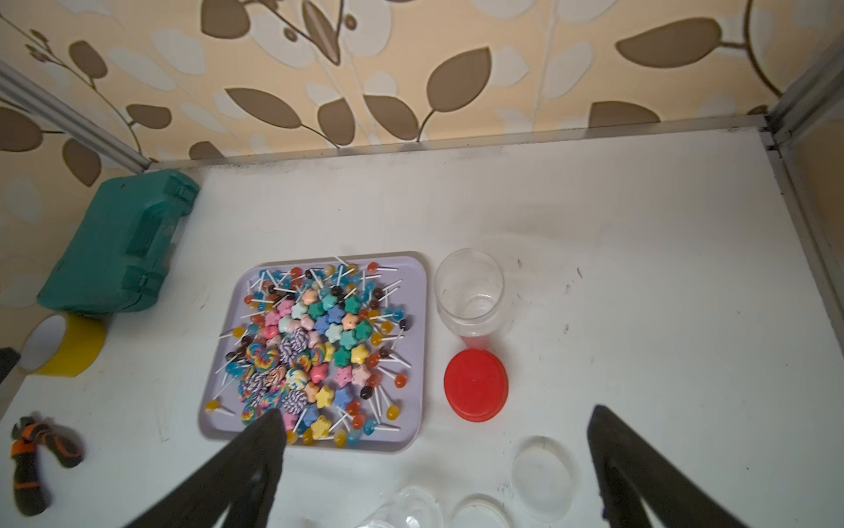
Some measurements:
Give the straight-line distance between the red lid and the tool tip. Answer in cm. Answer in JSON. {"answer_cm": 23.6}
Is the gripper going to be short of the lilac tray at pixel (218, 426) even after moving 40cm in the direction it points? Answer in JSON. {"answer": false}
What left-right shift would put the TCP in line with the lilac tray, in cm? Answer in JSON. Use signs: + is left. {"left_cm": 28.0}
